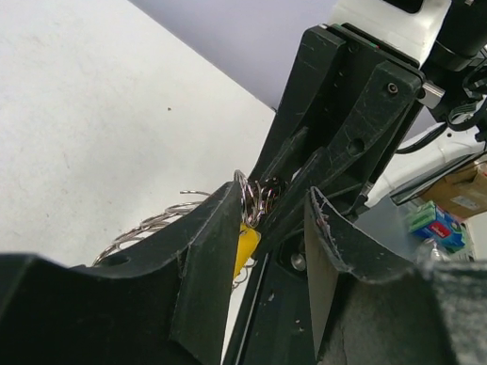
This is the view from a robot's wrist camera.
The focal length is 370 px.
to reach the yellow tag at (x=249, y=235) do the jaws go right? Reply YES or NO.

NO

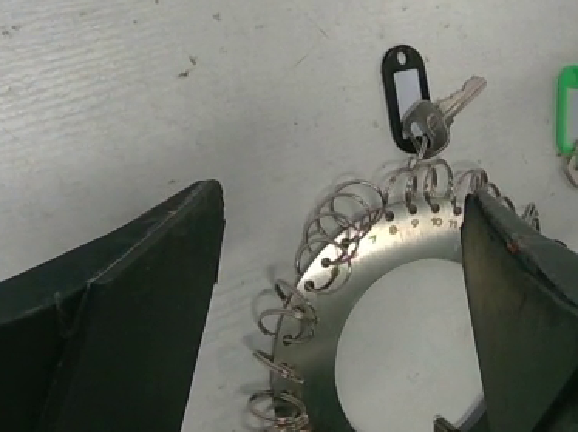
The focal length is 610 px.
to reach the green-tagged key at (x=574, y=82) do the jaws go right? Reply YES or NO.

YES

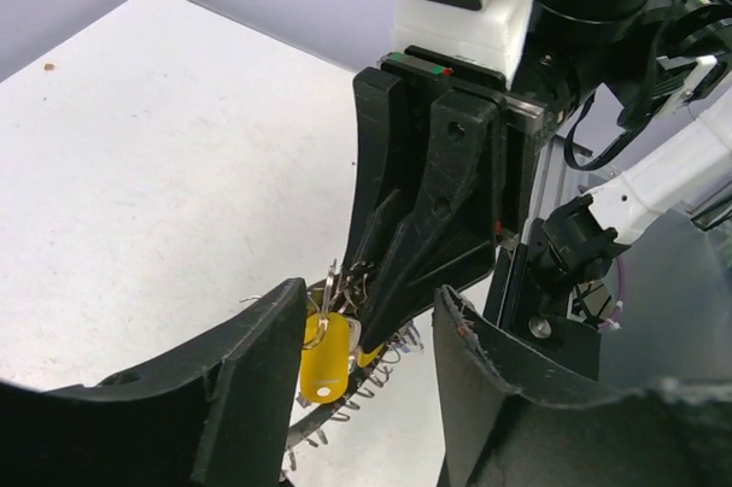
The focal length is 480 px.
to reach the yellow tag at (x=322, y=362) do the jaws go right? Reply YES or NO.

NO

